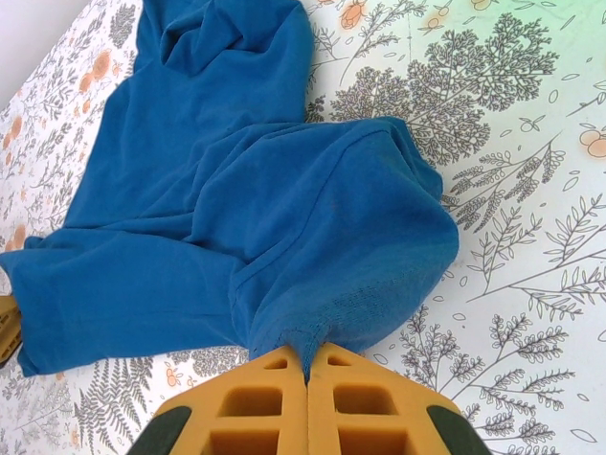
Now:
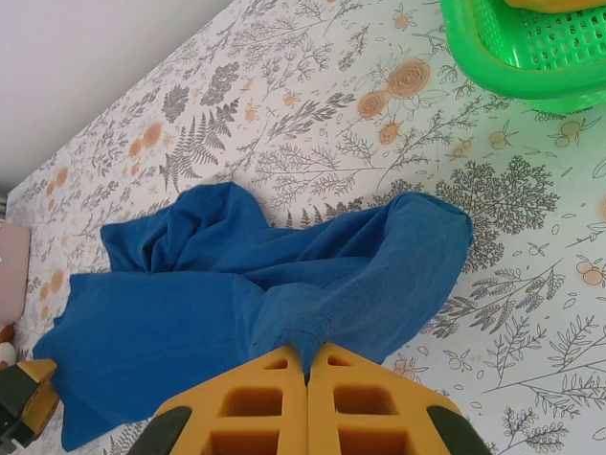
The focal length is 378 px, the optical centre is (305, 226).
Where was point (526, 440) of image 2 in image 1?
[517, 350]
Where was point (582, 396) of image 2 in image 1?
[586, 292]
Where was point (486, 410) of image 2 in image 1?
[471, 321]
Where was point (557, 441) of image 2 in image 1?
[555, 347]
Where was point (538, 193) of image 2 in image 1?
[532, 56]
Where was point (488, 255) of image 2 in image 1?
[471, 140]
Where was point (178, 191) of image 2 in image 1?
hidden
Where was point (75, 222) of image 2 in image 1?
[32, 173]
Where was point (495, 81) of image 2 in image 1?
out of view
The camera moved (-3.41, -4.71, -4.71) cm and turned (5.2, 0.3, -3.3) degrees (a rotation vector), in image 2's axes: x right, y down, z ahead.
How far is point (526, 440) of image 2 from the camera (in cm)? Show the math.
In image 1: (517, 350)
Lens distortion: small
With the camera's turn undone = (517, 350) rotated by (-5.2, -0.3, 3.3) degrees = (513, 401)
Parallax in y = 401 − 440 = -39 px
Pixels from centre = 401 − 226 = 175 px
Depth = (focal length × move down − pixels from centre × move ahead) / parallax = (378 × (-4.71) − 175 × (-4.71)) / (-39) = (-1780.38 − (-824.25)) / (-39) = -956.13 / (-39) = 24.5 cm
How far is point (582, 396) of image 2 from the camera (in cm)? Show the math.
In image 1: (586, 292)
Lens distortion: small
With the camera's turn undone = (586, 292) rotated by (-5.2, -0.3, 3.3) degrees = (584, 344)
Parallax in y = 344 − 396 = -52 px
Pixels from centre = 344 − 226 = 118 px
Depth = (focal length × move down − pixels from centre × move ahead) / parallax = (378 × (-4.71) − 118 × (-4.71)) / (-52) = (-1780.38 − (-555.78)) / (-52) = -1224.6 / (-52) = 23.5 cm
